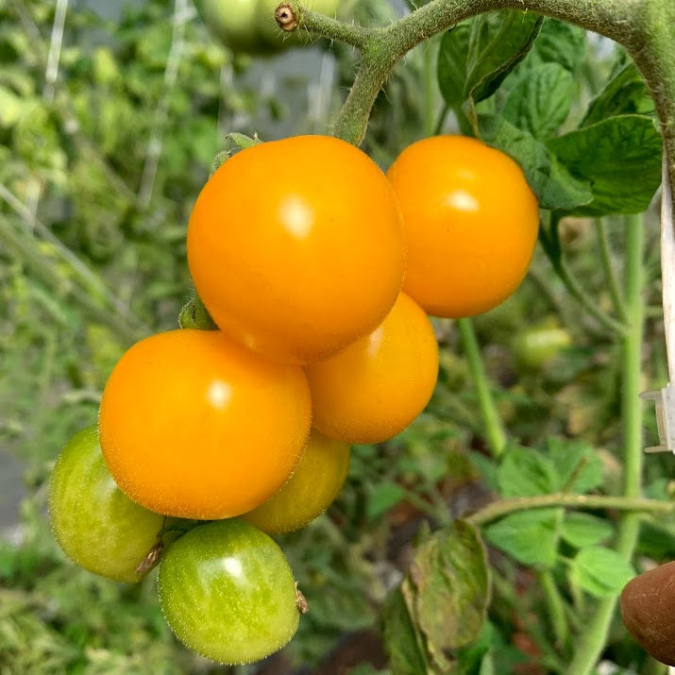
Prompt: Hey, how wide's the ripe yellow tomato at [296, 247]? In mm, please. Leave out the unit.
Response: 33

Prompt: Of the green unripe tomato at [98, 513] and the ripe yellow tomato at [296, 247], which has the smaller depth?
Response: ripe yellow tomato

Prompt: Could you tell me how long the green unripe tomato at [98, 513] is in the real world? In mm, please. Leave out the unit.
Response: 26

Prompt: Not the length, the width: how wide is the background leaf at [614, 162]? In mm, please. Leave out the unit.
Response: 22

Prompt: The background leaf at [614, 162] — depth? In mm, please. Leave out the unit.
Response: 190

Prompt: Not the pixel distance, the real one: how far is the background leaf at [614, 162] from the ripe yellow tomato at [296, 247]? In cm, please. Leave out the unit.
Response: 7.3

